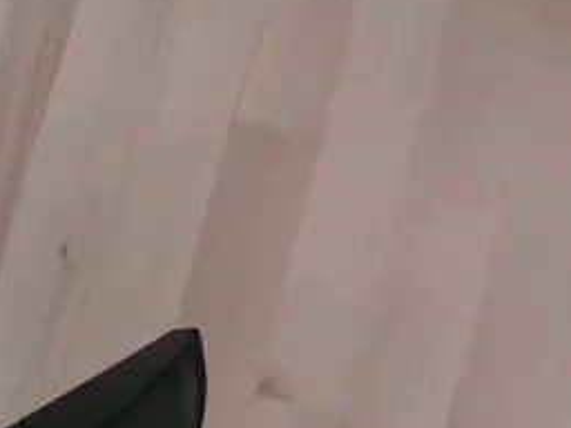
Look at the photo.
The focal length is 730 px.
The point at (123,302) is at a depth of 14.4 inches.
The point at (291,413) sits 13.9 inches from the camera.
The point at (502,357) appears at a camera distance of 13.6 inches.
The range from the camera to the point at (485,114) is 14.2 inches.
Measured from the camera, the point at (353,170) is 14.3 inches away.
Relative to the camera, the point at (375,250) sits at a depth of 14.1 inches.
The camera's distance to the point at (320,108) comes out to 14.6 inches.
